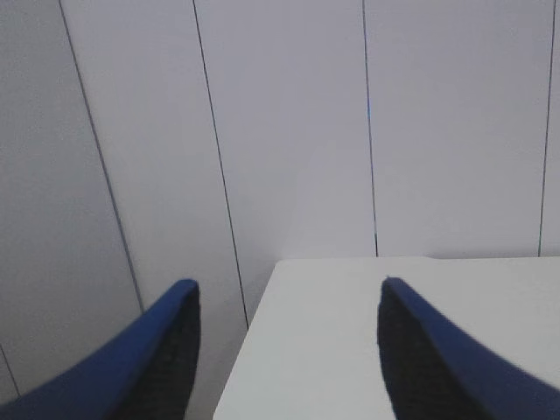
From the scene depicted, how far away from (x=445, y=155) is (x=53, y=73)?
967mm

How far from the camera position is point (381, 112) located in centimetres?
103.8

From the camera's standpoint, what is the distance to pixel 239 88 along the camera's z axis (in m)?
1.074

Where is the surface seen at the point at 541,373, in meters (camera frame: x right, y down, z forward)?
(0.426, 0.290, 0.708)

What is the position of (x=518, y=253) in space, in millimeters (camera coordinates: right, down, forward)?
(609, 147, 1110)

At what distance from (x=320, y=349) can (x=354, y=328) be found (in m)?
0.093

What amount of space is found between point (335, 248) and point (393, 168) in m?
0.270

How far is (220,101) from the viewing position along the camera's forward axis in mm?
1093

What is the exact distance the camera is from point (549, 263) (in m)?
1.042

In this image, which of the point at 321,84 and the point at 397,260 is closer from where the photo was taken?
the point at 321,84

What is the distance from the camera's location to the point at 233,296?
1.283 meters

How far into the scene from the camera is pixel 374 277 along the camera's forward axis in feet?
3.533

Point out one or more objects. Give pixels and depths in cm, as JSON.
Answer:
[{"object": "panelled wall", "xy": [289, 122], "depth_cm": 108.1}]

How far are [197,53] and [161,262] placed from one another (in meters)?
0.606

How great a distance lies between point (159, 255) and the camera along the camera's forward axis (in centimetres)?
127.4

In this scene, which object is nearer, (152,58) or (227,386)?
(227,386)

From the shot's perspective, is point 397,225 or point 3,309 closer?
point 3,309

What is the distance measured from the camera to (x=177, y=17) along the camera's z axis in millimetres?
1042
